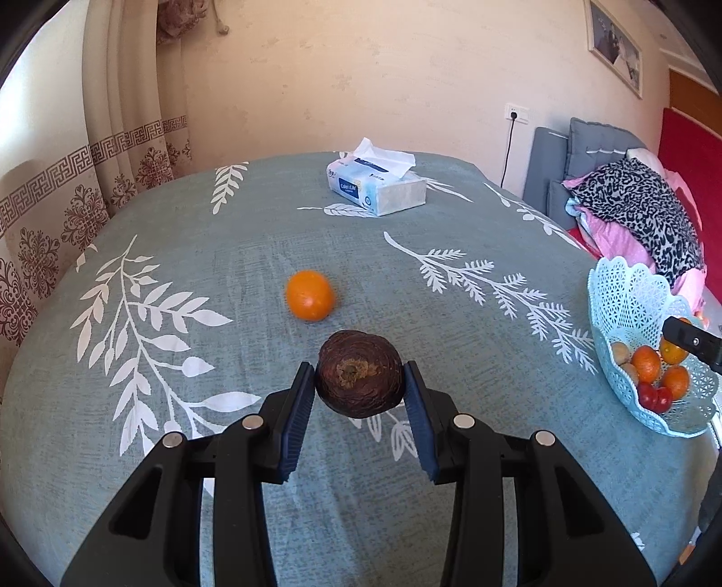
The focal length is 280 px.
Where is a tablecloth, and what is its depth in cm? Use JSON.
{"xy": [180, 252], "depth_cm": 28.7}
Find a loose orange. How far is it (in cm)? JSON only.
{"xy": [311, 295], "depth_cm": 20.8}
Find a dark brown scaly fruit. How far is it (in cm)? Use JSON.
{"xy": [358, 378], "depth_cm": 11.4}
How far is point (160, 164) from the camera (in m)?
0.556
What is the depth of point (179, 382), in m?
0.170
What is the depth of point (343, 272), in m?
0.268
